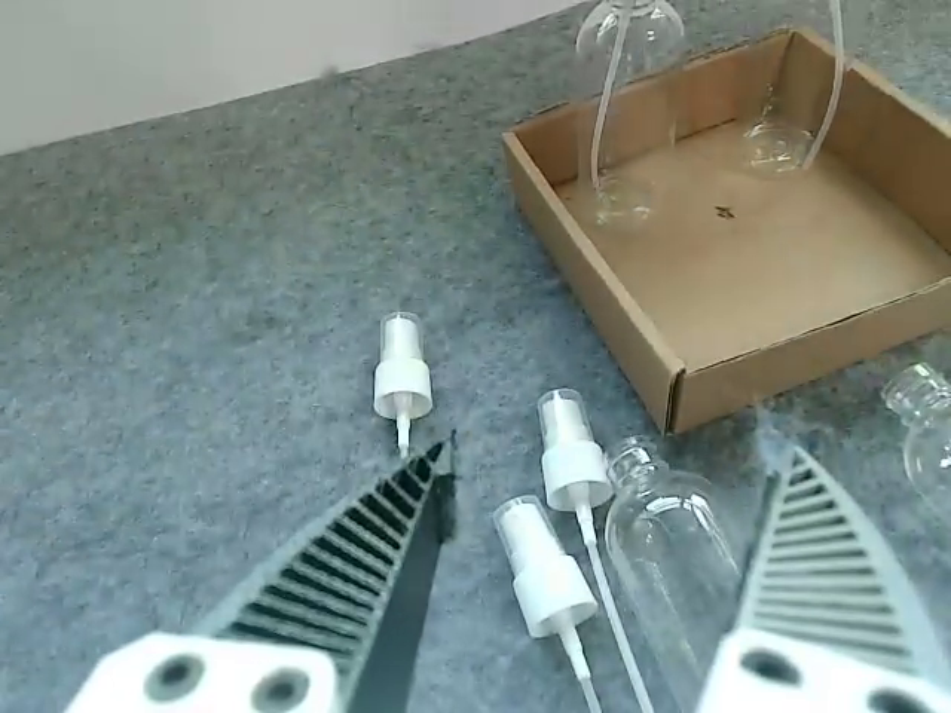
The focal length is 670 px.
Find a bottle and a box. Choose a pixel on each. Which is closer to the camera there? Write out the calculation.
Bottle: pixel (669, 545), depth ≈ 22.8 cm
Box: pixel (758, 285), depth ≈ 28.3 cm
Compare the depths: 22.8 < 28.3
Answer: bottle
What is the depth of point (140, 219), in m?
0.377
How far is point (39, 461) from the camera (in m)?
0.290
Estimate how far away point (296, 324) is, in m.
0.313
